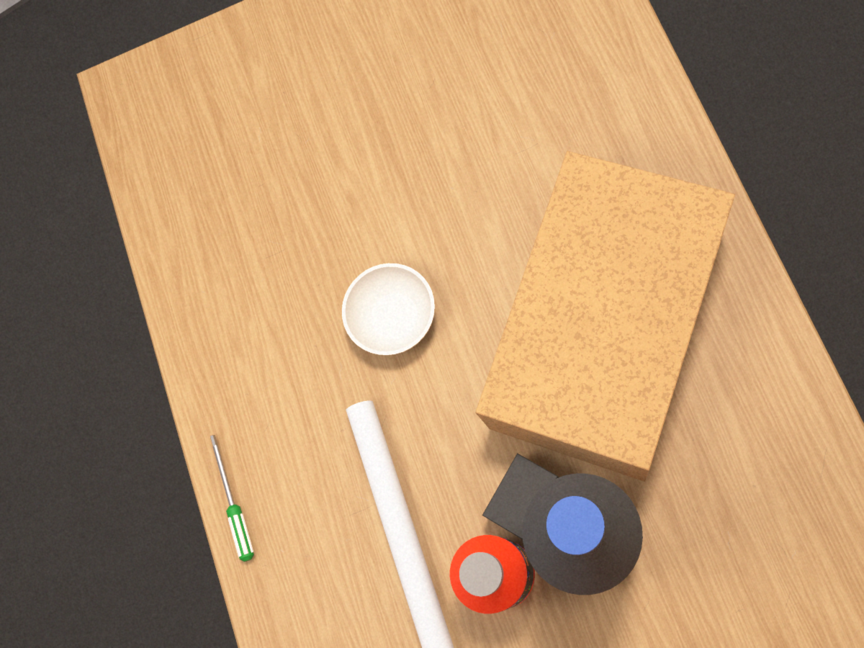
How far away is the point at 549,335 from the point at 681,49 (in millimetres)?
1265

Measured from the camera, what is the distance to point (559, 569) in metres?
0.586

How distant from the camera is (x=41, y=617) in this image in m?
1.778

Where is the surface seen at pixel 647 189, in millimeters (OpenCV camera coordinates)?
(170, -106, 759)

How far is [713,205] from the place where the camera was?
746 mm

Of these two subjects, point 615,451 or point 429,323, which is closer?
point 615,451

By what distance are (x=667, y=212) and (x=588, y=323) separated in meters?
0.108

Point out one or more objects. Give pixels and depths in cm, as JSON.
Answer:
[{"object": "bottle", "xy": [491, 574], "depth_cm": 67.3}]

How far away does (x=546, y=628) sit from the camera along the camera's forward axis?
78.1 centimetres

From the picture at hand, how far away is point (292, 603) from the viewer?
0.823 meters

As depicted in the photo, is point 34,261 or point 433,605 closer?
point 433,605

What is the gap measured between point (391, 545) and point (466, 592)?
0.387 ft

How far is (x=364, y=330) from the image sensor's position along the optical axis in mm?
861

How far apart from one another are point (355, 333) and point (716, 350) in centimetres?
30.9

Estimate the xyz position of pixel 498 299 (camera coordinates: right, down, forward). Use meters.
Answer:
(0.059, -0.021, 0.856)

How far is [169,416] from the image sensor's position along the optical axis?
6.005 feet

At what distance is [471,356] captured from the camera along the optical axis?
2.781 feet

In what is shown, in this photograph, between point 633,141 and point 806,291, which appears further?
point 806,291
